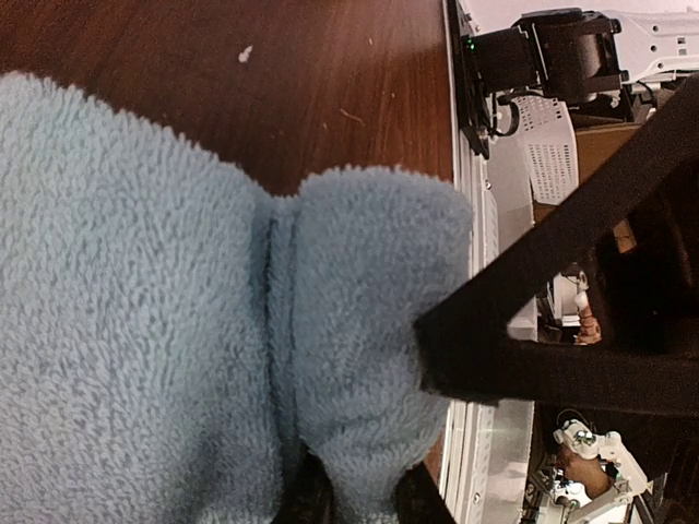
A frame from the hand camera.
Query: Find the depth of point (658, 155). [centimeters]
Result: Approximately 4.8 cm
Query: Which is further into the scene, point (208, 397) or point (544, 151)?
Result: Point (544, 151)
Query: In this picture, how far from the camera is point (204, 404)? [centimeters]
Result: Approximately 6.8 cm
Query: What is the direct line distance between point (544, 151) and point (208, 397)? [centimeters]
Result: Approximately 70.2 cm
